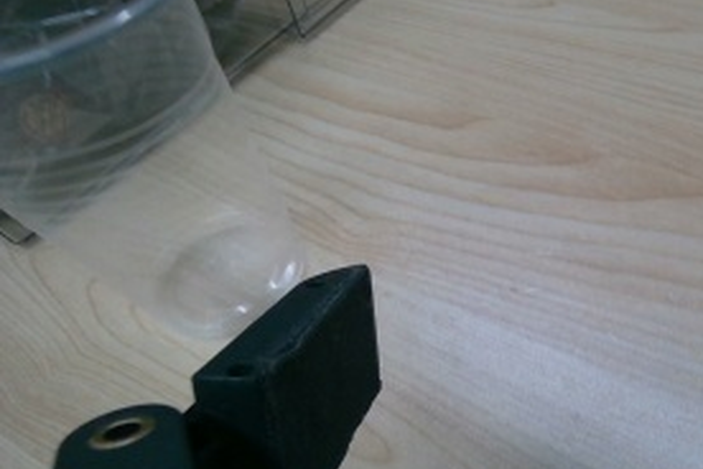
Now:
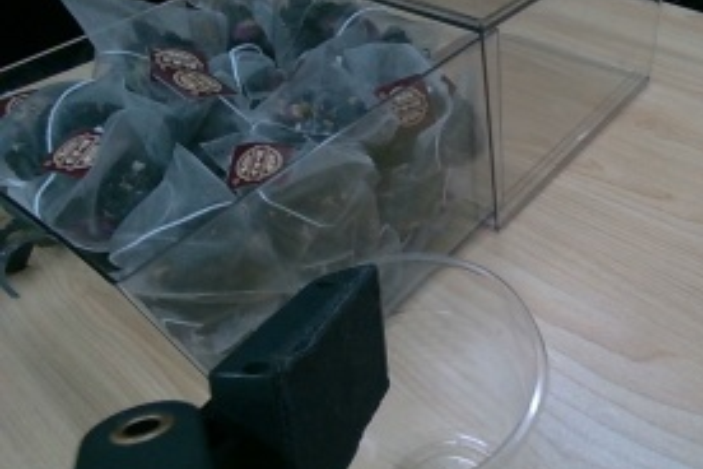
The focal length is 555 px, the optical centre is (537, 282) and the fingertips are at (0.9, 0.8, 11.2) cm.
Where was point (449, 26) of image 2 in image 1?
out of view
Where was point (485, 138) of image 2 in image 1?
out of view
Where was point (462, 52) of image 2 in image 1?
out of view
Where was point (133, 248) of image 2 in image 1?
out of view
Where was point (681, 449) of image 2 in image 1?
[492, 195]
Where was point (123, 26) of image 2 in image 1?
out of view
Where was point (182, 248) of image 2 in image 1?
out of view
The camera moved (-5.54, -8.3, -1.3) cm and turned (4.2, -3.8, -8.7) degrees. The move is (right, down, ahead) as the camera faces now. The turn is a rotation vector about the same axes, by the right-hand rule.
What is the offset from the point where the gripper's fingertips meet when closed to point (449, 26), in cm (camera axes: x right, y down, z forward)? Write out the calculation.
In image 1: out of view, so can't triangulate
Estimated depth ≈ 22.1 cm
Right of the camera = (x − centre x) × depth ÷ focal length = (449 − 537) × 22.1 ÷ 555 = -3.5 cm
Down from the camera = (y − centre y) × depth ÷ focal length = (26 − 282) × 22.1 ÷ 555 = -10.2 cm
Offset = (right, down, depth) − fingertips = (-3.5, -10.2, 22.1) − (0.9, 0.8, 11.2) = (-4.4, -11.0, 10.9) cm
Would the fingertips close on that exact spot? no
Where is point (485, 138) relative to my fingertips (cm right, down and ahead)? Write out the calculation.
In image 1: out of view, so can't triangulate
Estimated depth ≈ 24.9 cm
Right of the camera = (x − centre x) × depth ÷ focal length = (485 − 537) × 24.9 ÷ 555 = -2.3 cm
Down from the camera = (y − centre y) × depth ÷ focal length = (138 − 282) × 24.9 ÷ 555 = -6.5 cm
Offset = (right, down, depth) − fingertips = (-2.3, -6.5, 24.9) − (0.9, 0.8, 11.2) = (-3.2, -7.3, 13.7) cm
Would the fingertips close on that exact spot? no
